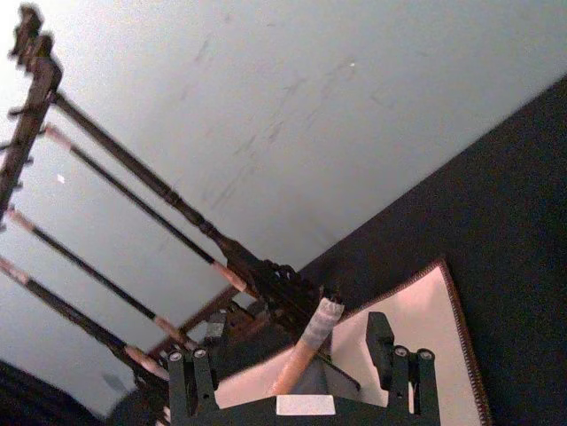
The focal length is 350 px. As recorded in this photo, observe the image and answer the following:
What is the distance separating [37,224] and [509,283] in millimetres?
681

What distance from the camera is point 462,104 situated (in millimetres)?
366

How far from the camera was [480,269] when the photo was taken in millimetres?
253

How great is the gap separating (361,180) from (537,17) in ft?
0.74

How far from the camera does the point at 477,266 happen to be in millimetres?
257

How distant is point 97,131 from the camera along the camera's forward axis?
285mm

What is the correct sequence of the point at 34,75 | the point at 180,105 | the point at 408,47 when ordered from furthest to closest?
the point at 180,105
the point at 408,47
the point at 34,75

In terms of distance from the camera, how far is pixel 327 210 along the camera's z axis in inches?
18.41

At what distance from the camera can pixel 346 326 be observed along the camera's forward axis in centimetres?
33.3

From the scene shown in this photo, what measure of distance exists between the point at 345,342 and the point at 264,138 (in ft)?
0.83

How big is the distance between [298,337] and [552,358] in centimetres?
18.6

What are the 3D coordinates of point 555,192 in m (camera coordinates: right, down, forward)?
(0.194, -0.015, 0.246)

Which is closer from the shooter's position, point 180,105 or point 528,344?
point 528,344

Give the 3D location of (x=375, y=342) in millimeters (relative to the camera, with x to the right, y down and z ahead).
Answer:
(40, 55, 149)

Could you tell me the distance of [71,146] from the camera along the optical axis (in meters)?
0.29

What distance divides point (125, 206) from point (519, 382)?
1.700ft

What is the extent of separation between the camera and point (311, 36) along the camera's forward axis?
361 millimetres

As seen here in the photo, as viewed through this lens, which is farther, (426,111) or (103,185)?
(103,185)

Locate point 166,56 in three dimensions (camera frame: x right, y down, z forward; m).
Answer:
(-0.134, -0.181, 0.401)

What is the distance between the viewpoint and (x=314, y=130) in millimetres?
413

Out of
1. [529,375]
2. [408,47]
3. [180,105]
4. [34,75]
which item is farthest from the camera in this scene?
[180,105]

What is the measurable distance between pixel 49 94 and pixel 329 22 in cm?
26.5

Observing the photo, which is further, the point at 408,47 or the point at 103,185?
the point at 103,185
